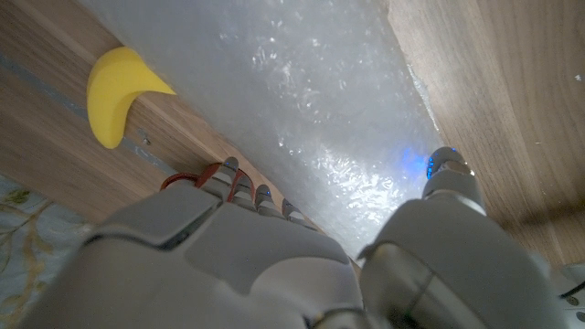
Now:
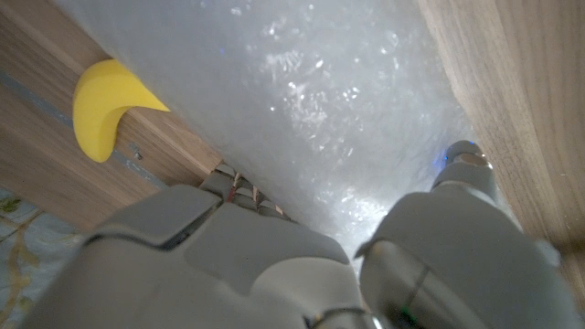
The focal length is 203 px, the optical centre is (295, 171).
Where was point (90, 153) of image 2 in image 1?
[102, 140]
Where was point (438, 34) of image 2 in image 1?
[422, 15]
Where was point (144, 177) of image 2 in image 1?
[152, 163]
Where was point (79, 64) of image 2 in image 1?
[90, 53]
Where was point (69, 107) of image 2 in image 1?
[79, 96]
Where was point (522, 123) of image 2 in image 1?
[499, 96]
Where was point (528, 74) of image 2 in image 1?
[503, 50]
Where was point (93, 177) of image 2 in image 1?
[102, 165]
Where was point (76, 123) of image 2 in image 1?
[90, 110]
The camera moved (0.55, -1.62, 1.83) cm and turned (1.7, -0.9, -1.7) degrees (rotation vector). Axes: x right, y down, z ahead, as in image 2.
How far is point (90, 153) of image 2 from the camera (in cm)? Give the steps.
Same point in image 1: (102, 140)
Lens distortion: small
With the camera's turn undone = (102, 140) rotated by (-1.7, 0.9, 1.7) degrees = (110, 141)
Parallax in x = 110 - 90 = 20 px
Pixels from centre = 110 - 295 = -185 px
Depth = (focal length * move right - pixels from centre * move ahead) / parallax = (203 * 0.55 - (-185) * 1.83) / 20 = (111.65 - (-338.55)) / 20 = 450.2 / 20 = 22.5 cm
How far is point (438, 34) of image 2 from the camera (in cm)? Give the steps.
Same point in image 1: (422, 15)
Lens distortion: small, but non-square pixels can throw off triangulation
Estimated depth: about 14.3 cm
